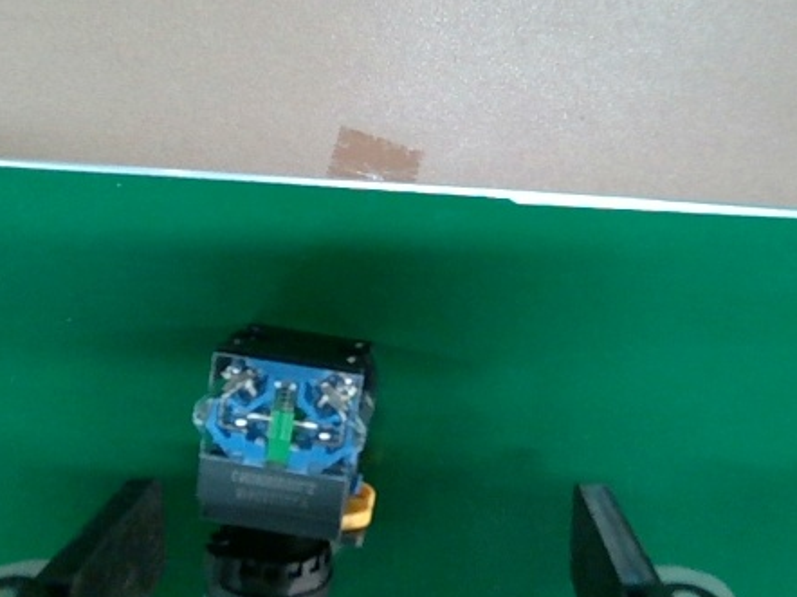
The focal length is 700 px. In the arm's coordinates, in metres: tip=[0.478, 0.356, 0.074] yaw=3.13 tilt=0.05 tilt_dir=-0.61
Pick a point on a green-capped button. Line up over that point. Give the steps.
Green-capped button: at (274, 491)
Where the gripper would land: (373, 502)
Offset right in the image: about -0.019 m
Offset up in the image: about 0.010 m
Image right, in the arm's axes = (cos(yaw), sin(yaw)) = (cos(3.13), sin(3.13)) = (-1.000, 0.012)
Image up, in the arm's axes = (-sin(yaw), cos(yaw)) = (-0.012, -1.000)
Move = offset right * image right + offset up * image up = -0.019 * (-1.000, 0.012) + 0.010 * (-0.012, -1.000) = (0.019, -0.010) m
Goal = tip + move = (0.478, 0.356) + (0.019, -0.010) = (0.497, 0.346) m
Length of the move = sqrt(0.019^2 + (-0.010)^2) = 0.021 m
Lined up already (within 0.02 m)? 0.021 >= 0.02, so no
